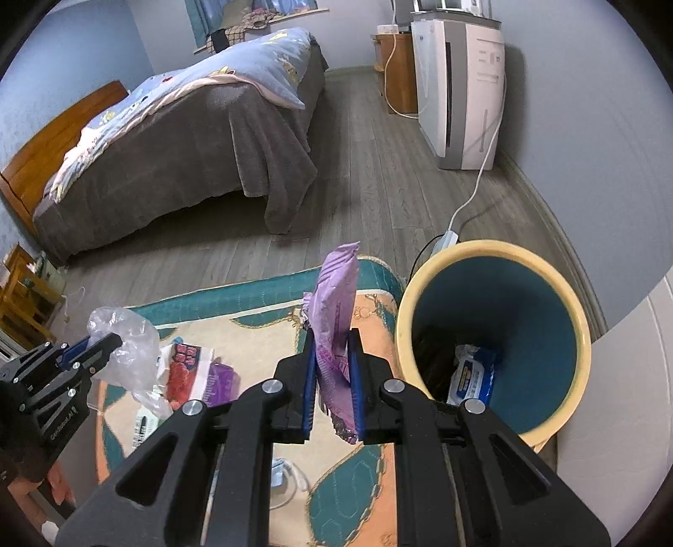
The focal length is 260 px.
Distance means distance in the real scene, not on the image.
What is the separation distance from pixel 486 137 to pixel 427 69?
0.318 metres

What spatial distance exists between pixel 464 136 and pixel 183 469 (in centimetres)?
98.3

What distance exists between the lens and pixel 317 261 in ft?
2.232

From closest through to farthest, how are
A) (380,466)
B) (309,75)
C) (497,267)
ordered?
(380,466)
(497,267)
(309,75)

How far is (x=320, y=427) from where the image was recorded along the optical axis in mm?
235

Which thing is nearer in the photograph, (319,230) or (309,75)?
(319,230)

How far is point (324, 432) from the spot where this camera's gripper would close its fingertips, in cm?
16.1

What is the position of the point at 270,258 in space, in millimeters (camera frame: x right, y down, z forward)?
(-176, -49, 718)

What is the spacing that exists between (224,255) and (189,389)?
0.568 m

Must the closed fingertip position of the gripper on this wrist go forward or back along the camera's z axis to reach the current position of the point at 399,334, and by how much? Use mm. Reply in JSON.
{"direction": "forward", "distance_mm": 117}

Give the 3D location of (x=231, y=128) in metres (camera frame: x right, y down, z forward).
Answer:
(-0.252, -0.363, 0.530)

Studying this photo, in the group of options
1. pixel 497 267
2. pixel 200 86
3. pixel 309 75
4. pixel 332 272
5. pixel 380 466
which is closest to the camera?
pixel 332 272

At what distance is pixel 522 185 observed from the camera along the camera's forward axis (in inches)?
26.20

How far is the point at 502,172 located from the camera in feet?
2.546

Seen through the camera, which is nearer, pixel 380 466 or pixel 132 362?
pixel 132 362

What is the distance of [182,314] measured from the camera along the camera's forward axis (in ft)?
1.144

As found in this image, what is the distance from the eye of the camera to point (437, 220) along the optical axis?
0.694 meters

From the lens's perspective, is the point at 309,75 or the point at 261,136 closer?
the point at 261,136

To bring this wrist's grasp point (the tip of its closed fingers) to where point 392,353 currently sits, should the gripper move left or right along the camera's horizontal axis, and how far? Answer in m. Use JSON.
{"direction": "right", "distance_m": 0.064}

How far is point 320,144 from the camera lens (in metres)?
1.105

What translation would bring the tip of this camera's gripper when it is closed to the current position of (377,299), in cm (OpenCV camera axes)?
(5.3, -0.7, 18.4)

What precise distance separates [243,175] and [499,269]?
613mm

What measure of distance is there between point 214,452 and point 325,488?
20.9 centimetres

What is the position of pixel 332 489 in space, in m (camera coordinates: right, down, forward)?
(-0.001, 0.210, 0.191)

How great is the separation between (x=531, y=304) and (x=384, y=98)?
1.697 meters

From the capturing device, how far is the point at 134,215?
2.606 ft

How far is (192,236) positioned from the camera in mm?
865
